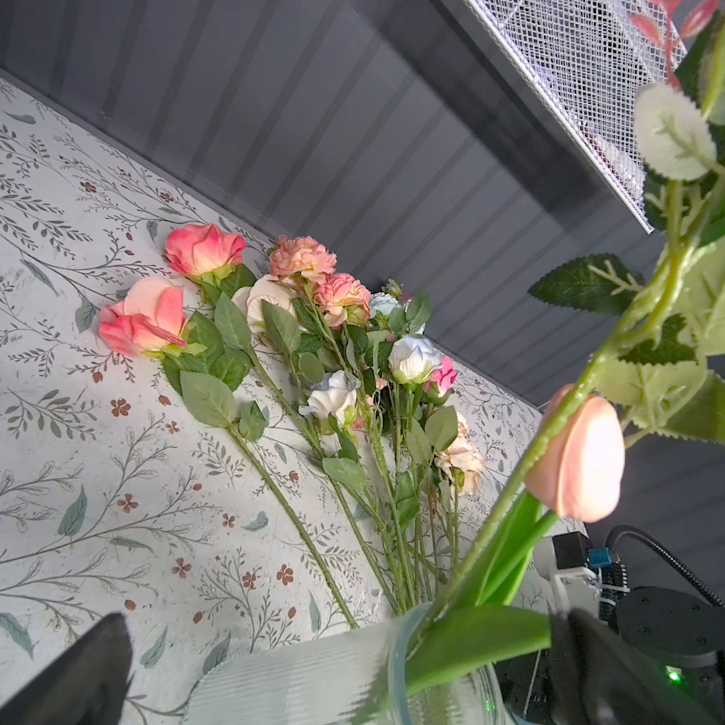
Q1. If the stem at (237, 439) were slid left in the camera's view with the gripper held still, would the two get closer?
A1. No

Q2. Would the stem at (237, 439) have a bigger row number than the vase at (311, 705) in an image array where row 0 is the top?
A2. No

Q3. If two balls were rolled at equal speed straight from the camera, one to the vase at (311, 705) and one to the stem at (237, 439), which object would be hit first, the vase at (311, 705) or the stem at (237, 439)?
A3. The vase

